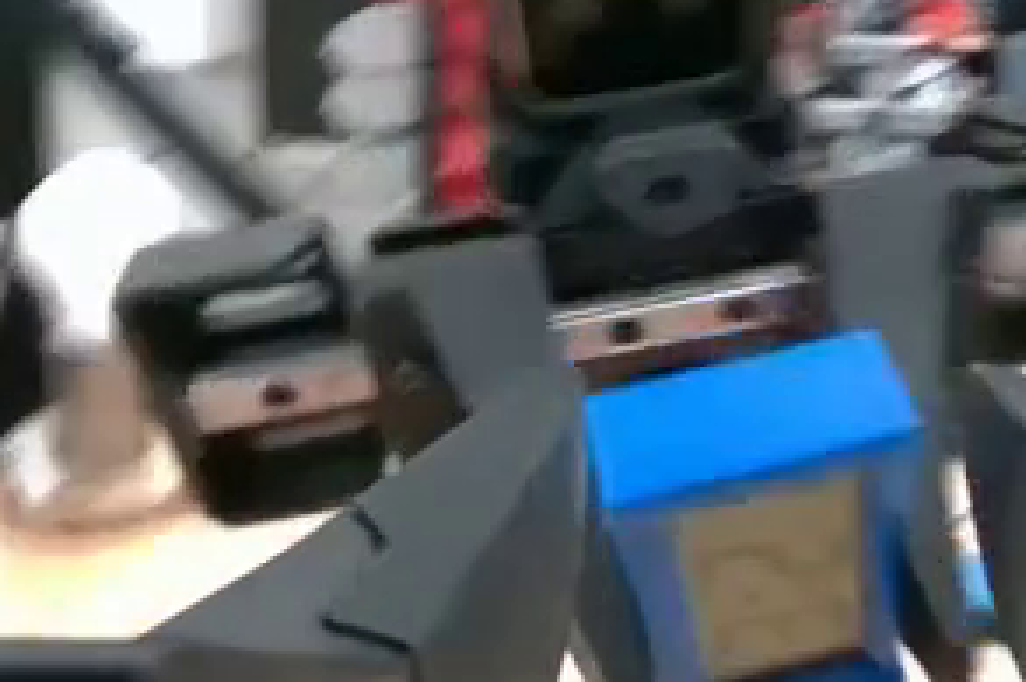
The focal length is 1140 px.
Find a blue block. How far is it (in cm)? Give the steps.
Pixel: (754, 456)
Edge pixels: (628, 577), (913, 501)
Apparent size = √((913 − 628)² + (577 − 501)²) = 295 px
Physical size ≈ 2.9 cm
Depth = focal length × physical size ÷ apparent size = 1140 × 2.9 ÷ 295 = 11.2 cm
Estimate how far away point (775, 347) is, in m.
0.200
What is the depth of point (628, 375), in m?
0.197
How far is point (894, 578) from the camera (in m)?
0.124
